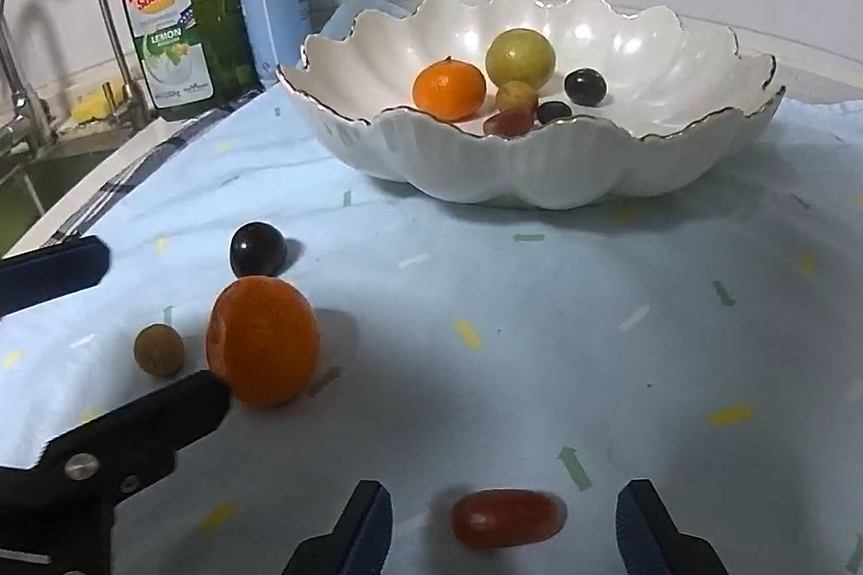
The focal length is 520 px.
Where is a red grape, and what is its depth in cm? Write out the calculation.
Location: (507, 517)
Edge pixels: (450, 519), (565, 519)
Size in the image = 565 − 450 = 115 px
Actual size ≈ 3.2 cm
Depth = focal length × actual size ÷ size in the image = 520 × 3.2 ÷ 115 = 14.5 cm
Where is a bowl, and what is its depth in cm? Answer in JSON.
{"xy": [665, 165], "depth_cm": 19.2}
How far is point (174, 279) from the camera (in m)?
0.221
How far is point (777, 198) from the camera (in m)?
0.255
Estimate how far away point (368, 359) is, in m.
0.186
